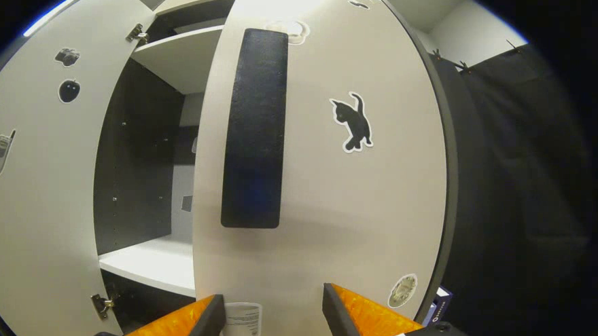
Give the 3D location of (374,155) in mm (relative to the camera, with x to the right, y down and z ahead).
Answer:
(70, -15, 191)

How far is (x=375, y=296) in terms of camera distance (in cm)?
18.1

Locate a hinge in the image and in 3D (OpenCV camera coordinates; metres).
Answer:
(102, 304), at (-0.343, 0.262, 0.184)

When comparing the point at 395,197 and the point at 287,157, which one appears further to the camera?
the point at 395,197

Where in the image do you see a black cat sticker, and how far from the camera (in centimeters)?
(353, 122), 18.8 centimeters

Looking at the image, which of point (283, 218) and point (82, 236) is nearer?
point (283, 218)

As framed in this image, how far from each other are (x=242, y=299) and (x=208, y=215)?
8.6 centimetres

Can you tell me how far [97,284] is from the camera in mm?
193

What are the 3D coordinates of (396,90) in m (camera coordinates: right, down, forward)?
(0.109, -0.099, 0.208)

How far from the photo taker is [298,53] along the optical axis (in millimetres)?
182

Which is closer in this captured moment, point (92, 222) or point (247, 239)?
point (247, 239)

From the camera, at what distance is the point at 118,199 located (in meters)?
0.306

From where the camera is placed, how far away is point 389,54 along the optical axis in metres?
0.214

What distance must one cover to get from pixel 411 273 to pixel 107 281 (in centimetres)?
49.6

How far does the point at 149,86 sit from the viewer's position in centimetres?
38.3

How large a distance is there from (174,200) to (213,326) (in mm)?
496

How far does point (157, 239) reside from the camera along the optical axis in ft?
1.372

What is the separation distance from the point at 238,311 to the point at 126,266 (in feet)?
0.825

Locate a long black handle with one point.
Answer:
(253, 127)

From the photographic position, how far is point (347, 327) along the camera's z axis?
79mm
